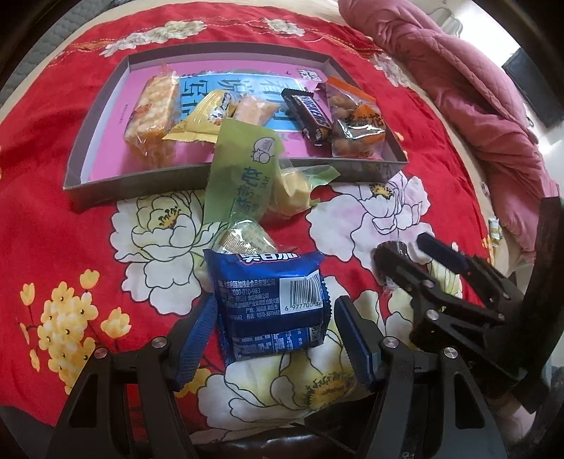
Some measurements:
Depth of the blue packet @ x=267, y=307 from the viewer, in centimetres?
From the viewpoint of this photo, the blue packet @ x=267, y=307 is 11.2 centimetres away.

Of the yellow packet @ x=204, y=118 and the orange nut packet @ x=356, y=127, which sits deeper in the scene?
Comparing the orange nut packet @ x=356, y=127 and the yellow packet @ x=204, y=118, the more distant object is the orange nut packet.

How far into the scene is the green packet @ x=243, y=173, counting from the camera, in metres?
The green packet @ x=243, y=173 is at a depth of 0.132 metres.

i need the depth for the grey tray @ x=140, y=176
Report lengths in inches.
The grey tray @ x=140, y=176 appears at a camera distance of 4.5 inches.

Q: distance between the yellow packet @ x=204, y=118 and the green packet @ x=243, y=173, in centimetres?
The 3D distance between the yellow packet @ x=204, y=118 and the green packet @ x=243, y=173 comes to 4.6 centimetres.

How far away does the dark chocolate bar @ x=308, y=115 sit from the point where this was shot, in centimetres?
The range from the camera to the dark chocolate bar @ x=308, y=115 is 18.4 centimetres.

